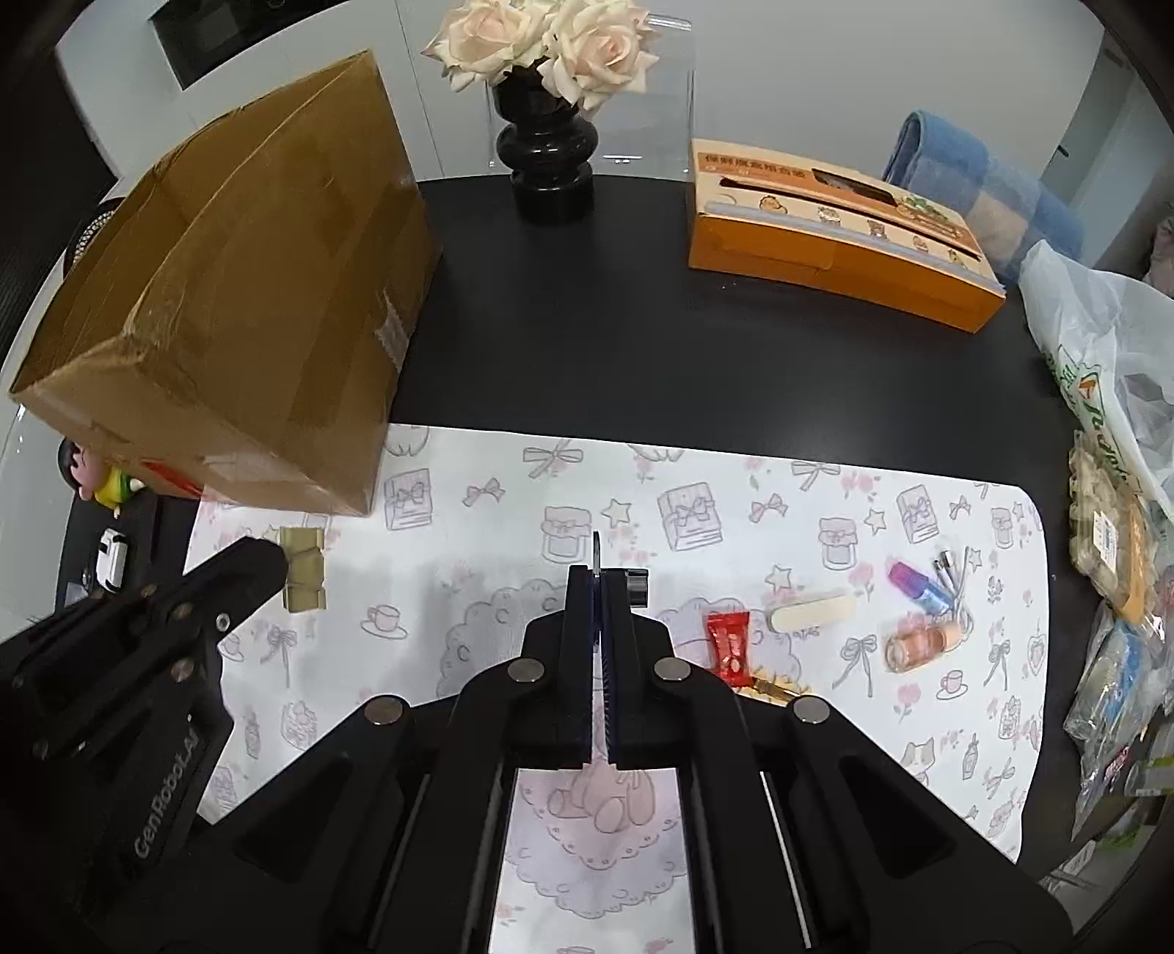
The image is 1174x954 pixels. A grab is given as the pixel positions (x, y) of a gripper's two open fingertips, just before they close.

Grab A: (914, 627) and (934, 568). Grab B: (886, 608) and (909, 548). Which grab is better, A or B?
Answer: B

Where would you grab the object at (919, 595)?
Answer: [[908, 615], [925, 569]]

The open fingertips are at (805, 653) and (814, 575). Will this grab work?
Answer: Yes

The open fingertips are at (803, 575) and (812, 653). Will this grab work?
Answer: Yes

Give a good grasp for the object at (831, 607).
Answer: [[812, 585], [817, 641]]

